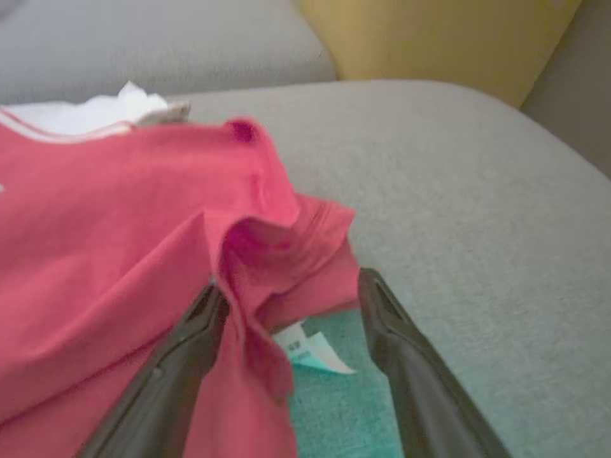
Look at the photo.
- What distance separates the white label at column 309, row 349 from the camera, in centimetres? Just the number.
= 12.6
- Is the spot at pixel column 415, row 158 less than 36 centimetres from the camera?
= Yes
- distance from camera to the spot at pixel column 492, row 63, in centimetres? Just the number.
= 47.1
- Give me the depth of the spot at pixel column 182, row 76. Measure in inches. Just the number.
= 16.6
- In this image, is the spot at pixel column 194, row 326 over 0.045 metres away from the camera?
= Yes
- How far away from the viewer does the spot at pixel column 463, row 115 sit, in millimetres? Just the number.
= 298
